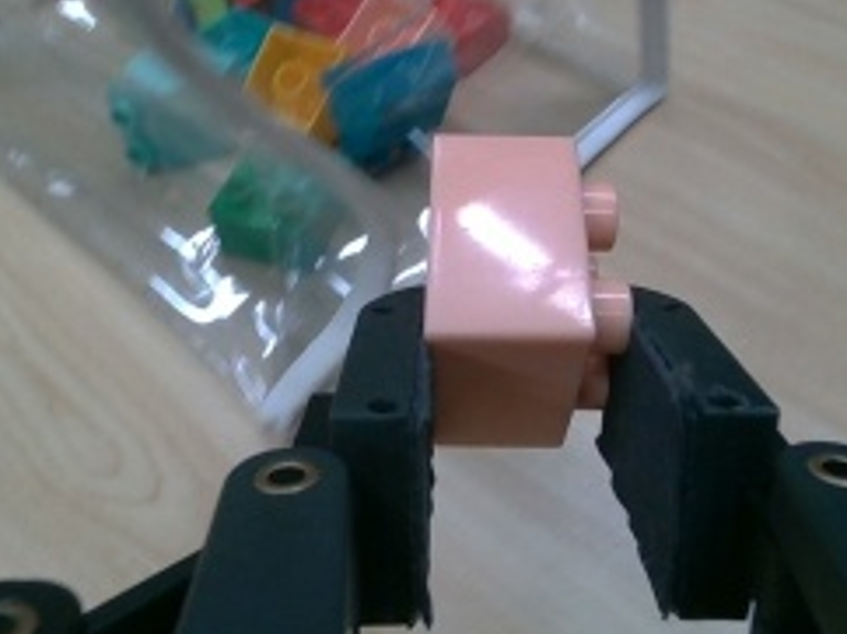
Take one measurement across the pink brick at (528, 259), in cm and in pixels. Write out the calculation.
Real span ≈ 4.0 cm
Edges: (528, 138), (528, 446)
Span in the image = 446 − 138 = 308 px
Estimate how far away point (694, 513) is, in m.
0.074
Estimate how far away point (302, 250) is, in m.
0.235
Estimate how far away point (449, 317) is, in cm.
8.5
